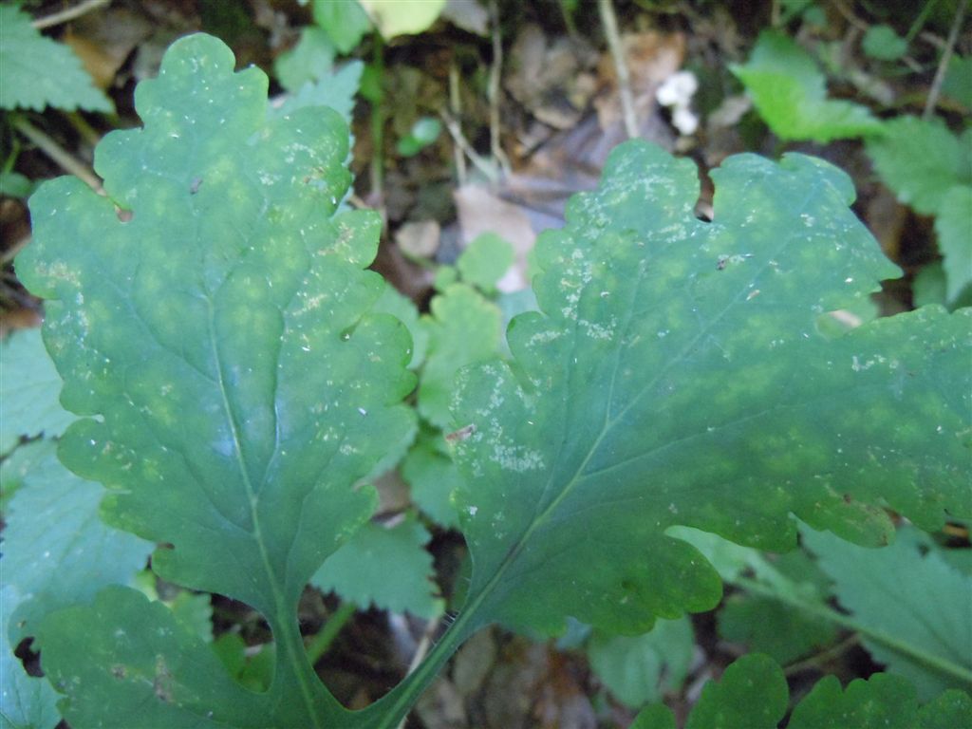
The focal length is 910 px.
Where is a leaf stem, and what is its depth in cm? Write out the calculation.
Location: (377, 126)
Endpoints: (379, 33), (383, 217)
Size in pixels = sqrt((383 - 379)^2 + (217 - 33)^2) = 184 px
True size ≈ 3.8 cm
Depth = focal length * true size / size in pixels = 910 * 3.8 / 184 = 18.8 cm
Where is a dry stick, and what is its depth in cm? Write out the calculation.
Location: (457, 115)
Endpoints: (453, 62), (460, 186)
Size in pixels = sqrt((460 - 453)^2 + (186 - 62)^2) = 124 px
True size ≈ 2.7 cm
Depth = focal length * true size / size in pixels = 910 * 2.7 / 124 = 19.8 cm
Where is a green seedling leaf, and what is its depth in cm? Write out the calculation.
Location: (797, 94)
Endpoints: (751, 55), (859, 135)
Size in pixels = sqrt((859 - 751)^2 + (135 - 55)^2) = 134 px
True size ≈ 2.9 cm
Depth = focal length * true size / size in pixels = 910 * 2.9 / 134 = 19.7 cm
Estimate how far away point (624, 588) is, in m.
0.109
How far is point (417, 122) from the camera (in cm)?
19.4
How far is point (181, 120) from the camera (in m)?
0.111
